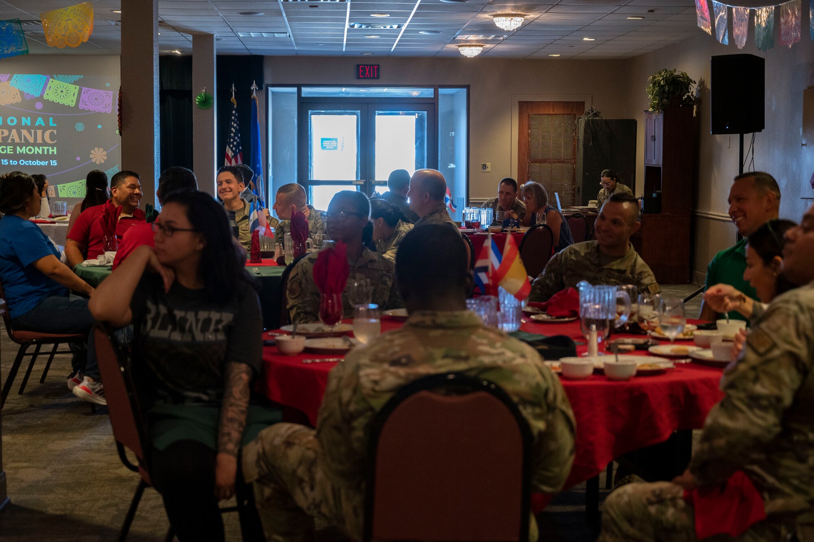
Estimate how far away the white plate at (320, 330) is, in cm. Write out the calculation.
Edge pixels: (279, 329), (351, 325)
Real span ≈ 25.5 cm
Span in the image = √((351 − 279)² + (329 − 325)²) = 72 px
Focal length ≈ 780 px
Depth = focal length × real span ÷ span in the image = 780 × 25.5 ÷ 72 = 276.2 cm
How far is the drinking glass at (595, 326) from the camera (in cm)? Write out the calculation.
Edge pixels: (595, 302), (595, 356)
Real span ≈ 15.9 cm
Span in the image = 356 − 302 = 54 px
Depth = focal length × real span ÷ span in the image = 780 × 15.9 ÷ 54 = 229.7 cm
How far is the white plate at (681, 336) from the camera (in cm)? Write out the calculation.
Edge pixels: (649, 333), (693, 333)
Real span ≈ 15.7 cm
Span in the image = 693 − 649 = 44 px
Depth = focal length × real span ÷ span in the image = 780 × 15.7 ÷ 44 = 278.3 cm
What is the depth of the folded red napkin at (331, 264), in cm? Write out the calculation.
Edge pixels: (338, 241), (338, 294)
Real span ≈ 19.2 cm
Span in the image = 294 − 241 = 53 px
Depth = focal length × real span ÷ span in the image = 780 × 19.2 ÷ 53 = 282.6 cm
